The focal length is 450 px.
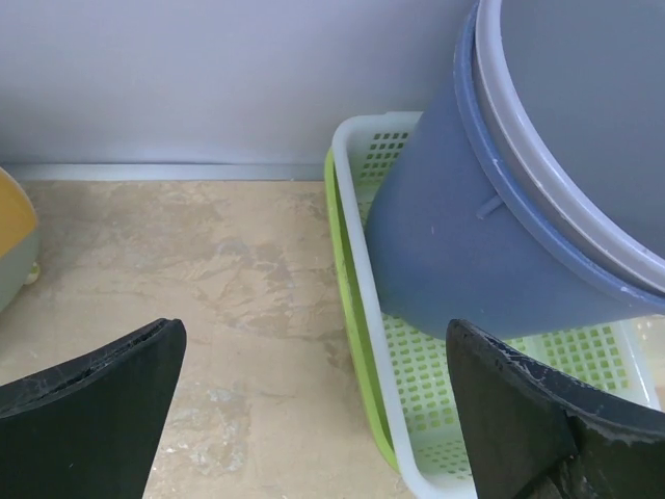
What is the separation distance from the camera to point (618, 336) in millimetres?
432

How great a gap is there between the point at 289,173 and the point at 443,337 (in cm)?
25.2

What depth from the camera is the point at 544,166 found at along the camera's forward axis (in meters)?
0.200

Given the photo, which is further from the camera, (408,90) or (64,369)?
(408,90)

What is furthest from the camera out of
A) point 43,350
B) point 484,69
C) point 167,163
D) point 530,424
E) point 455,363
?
point 167,163

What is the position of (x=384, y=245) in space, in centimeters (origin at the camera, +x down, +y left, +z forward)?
(-0.3, -4.7, 40.3)

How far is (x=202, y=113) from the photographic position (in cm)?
42.9

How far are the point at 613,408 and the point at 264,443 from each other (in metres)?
0.387

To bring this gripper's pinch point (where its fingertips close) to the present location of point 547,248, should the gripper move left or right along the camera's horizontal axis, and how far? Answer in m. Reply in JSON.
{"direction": "right", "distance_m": 0.112}

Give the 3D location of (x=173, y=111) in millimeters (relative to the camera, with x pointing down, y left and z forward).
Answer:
(-129, 150, 421)

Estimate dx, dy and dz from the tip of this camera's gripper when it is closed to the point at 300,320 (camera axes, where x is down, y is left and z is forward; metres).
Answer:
(0.048, 0.027, 0.314)

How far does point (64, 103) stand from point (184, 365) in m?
0.256

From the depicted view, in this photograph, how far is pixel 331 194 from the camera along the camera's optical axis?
42.7 centimetres

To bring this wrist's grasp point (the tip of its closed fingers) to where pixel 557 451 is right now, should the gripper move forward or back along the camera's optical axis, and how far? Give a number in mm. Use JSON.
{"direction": "back", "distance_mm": 74}

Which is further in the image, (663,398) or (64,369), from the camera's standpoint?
(663,398)

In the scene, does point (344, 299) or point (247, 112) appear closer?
point (344, 299)

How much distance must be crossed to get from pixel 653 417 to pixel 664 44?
0.361 metres

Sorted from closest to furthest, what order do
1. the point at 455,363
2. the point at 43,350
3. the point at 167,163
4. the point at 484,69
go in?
the point at 455,363 → the point at 484,69 → the point at 43,350 → the point at 167,163

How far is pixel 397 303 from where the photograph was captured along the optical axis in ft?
1.412

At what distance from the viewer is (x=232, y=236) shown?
477 mm

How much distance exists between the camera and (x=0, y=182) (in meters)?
0.280

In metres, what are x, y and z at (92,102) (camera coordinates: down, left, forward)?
(-0.129, 0.210, 0.393)

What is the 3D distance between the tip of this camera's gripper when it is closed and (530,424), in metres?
0.078

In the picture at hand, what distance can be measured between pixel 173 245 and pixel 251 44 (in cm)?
21.4

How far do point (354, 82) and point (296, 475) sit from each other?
367mm

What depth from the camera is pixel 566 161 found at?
1.309 ft

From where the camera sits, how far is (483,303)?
1.039ft
